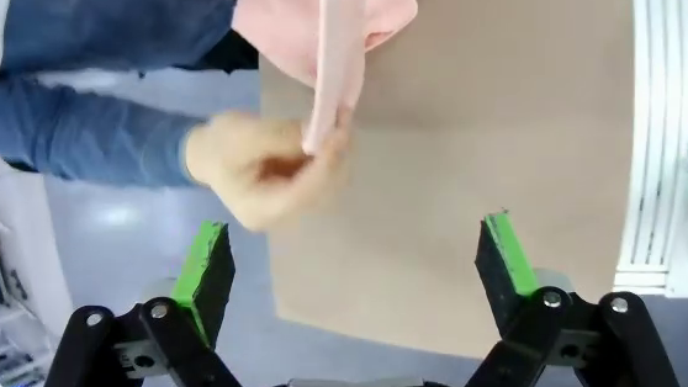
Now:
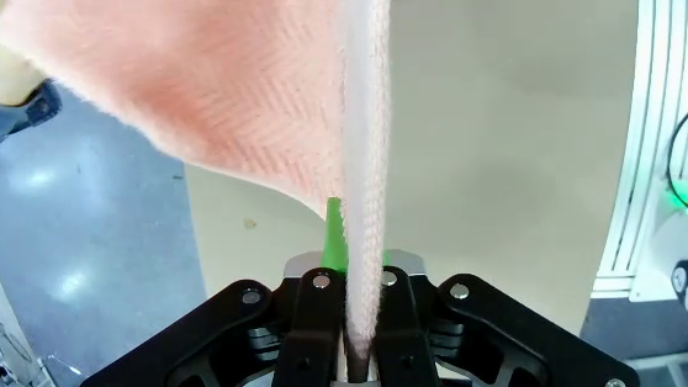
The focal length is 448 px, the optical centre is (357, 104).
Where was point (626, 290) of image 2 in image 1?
[662, 286]
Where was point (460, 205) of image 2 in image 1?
[490, 179]
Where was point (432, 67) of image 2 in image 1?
[462, 59]
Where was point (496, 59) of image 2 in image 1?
[514, 50]
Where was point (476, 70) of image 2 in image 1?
[498, 60]
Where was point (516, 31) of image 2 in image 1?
[529, 26]
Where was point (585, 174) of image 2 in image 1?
[598, 149]
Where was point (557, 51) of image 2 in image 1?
[565, 41]
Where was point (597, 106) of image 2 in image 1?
[603, 87]
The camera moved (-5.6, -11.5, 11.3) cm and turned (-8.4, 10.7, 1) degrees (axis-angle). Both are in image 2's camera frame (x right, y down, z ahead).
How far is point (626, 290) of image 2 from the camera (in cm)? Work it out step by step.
In image 1: (662, 286)
Lens distortion: too large to triangulate
Depth by eye: about 66.2 cm
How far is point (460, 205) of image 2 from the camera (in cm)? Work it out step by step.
In image 1: (490, 179)
Lens distortion: small
Corrected for the turn = (490, 179) rotated by (8.4, -10.7, -1) degrees = (402, 109)
Disparity in y = 109 - 205 = -96 px
Pixels from centre = 109 - 104 = 5 px
Depth = (focal length * move down - pixels from centre * move ahead) / disparity = (448 * (-11.5) - 5 * 11.3) / (-96) = (-5152 - 56.5) / (-96) = -5208.5 / (-96) = 54.3 cm
